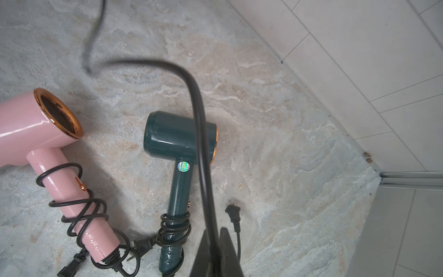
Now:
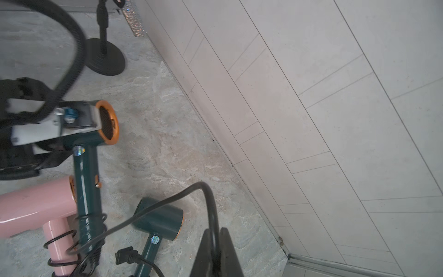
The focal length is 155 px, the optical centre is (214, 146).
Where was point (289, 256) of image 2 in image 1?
[382, 175]
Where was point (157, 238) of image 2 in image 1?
[186, 164]
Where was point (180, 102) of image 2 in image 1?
out of view
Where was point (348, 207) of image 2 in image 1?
out of view
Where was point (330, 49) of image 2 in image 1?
out of view
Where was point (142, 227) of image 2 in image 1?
[159, 151]
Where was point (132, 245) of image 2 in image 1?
[159, 178]
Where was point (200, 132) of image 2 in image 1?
[221, 14]
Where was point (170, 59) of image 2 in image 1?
out of view
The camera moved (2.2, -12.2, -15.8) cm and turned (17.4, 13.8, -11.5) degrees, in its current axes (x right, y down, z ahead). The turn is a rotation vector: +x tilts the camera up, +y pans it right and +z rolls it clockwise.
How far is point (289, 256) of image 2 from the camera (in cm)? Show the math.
Same point in image 1: (382, 175)
Lens distortion: small, but non-square pixels can throw off triangulation
Depth by eye ≈ 67.0 cm
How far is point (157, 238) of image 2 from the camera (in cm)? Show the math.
Same point in image 1: (186, 164)
Lens distortion: small, but non-square pixels can throw off triangulation
Depth by eye ≈ 37.7 cm
